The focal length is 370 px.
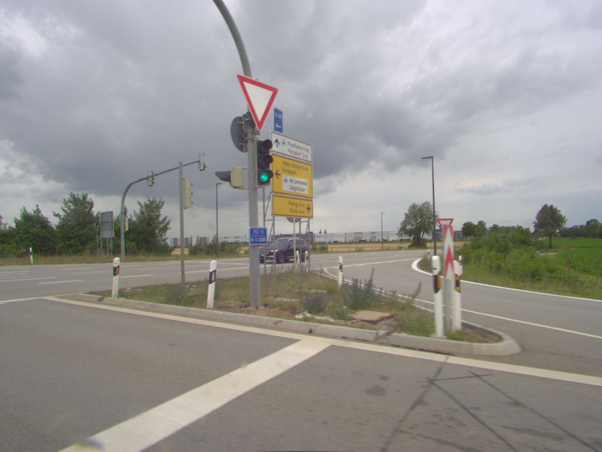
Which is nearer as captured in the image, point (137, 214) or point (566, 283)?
point (566, 283)

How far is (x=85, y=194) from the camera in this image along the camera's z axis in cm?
3925

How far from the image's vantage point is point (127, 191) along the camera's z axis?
1096 inches

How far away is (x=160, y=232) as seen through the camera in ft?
125

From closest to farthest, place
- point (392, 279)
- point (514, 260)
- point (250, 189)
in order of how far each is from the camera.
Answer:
point (250, 189), point (392, 279), point (514, 260)

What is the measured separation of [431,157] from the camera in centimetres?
2446

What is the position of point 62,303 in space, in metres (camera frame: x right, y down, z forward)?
(-5.70, 1.78, 8.74)

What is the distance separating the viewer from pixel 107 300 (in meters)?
8.93

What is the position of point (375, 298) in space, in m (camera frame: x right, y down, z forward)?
(1.68, 1.58, 8.32)

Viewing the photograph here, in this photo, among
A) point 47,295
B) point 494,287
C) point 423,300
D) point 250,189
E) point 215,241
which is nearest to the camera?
point 250,189

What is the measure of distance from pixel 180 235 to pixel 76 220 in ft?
106

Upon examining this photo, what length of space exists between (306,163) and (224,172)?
4456mm

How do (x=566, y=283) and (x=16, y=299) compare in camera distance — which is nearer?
(x=16, y=299)

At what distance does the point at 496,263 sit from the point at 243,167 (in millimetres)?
18396

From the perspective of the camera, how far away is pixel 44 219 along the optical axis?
37.7 meters

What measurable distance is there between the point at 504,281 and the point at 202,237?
105ft

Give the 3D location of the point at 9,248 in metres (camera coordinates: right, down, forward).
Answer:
(-26.65, 1.93, 33.59)

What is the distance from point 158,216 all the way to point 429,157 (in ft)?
88.8

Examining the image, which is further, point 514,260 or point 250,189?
point 514,260

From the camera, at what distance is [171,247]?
38.7 m

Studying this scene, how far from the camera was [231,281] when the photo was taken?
518 inches

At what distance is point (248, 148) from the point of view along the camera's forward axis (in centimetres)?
815

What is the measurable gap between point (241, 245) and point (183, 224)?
34.2 metres
